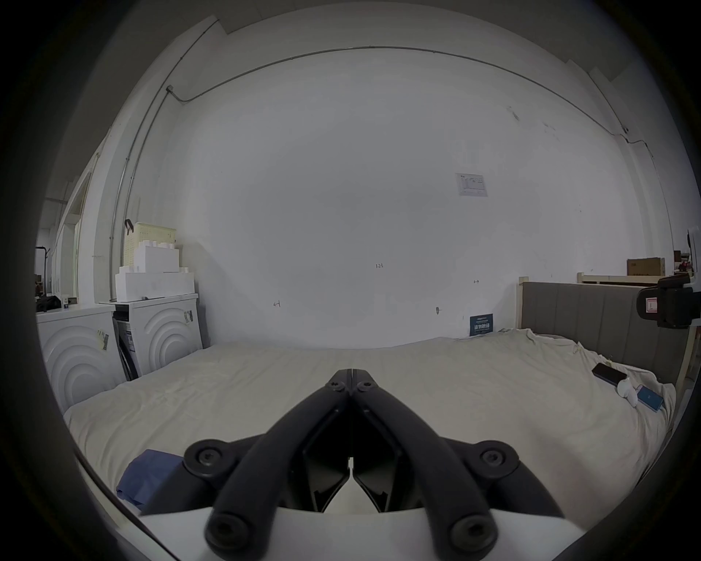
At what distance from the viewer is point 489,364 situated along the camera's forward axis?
68.9cm

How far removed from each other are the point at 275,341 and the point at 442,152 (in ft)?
5.505

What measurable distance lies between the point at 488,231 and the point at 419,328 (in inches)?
30.53

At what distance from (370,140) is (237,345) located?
5.255 ft

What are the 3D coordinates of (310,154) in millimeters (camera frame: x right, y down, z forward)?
(-272, -850, 1204)

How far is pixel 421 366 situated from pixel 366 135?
4.621ft

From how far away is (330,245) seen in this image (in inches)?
47.55

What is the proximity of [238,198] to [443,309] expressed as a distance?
155.2 centimetres

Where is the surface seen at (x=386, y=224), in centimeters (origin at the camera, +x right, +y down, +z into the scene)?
(20.8, -33.5, 118.0)

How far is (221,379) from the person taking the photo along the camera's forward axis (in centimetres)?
69.1

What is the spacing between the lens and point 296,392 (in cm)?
64.5

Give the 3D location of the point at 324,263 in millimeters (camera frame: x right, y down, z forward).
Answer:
(-158, -105, 1213)

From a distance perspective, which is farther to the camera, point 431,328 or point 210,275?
point 210,275

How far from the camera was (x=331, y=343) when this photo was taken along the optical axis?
121.3 cm

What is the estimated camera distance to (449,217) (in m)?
1.148

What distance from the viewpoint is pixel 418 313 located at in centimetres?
117.2

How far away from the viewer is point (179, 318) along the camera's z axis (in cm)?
98.4

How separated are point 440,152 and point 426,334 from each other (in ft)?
3.921

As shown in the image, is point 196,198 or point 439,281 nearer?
point 439,281

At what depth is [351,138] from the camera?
1180mm

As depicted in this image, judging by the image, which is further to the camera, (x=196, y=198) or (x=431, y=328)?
(x=196, y=198)
